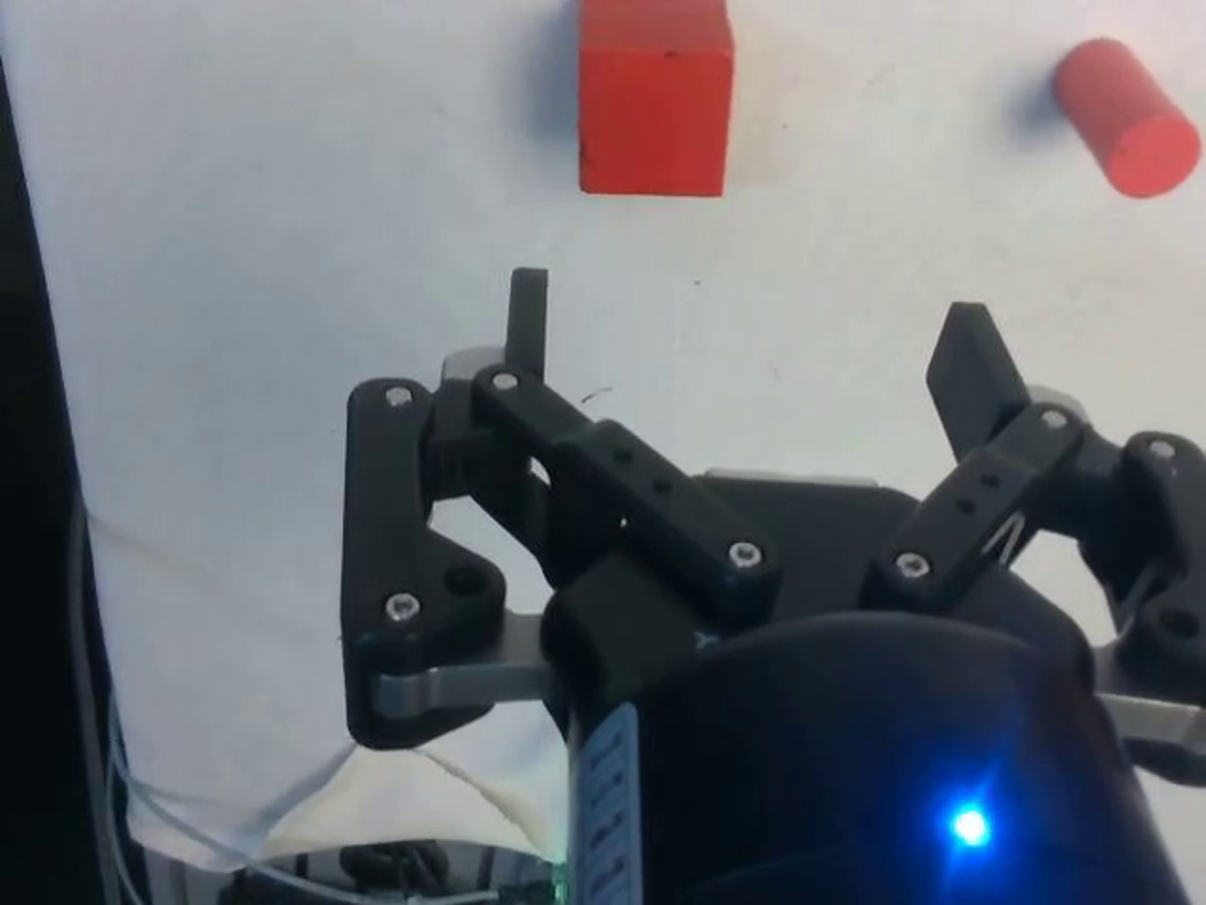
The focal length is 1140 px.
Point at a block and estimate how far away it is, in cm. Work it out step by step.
Position in the image: (654, 57)
Edge pixels: (579, 98), (730, 98)
Apparent size = 730 - 579 = 151 px
Physical size ≈ 4.7 cm
Depth = focal length · physical size / apparent size = 1140 · 4.7 / 151 = 35.5 cm
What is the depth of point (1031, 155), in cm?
42.9
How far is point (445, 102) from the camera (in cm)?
41.7
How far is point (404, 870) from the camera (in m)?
0.75
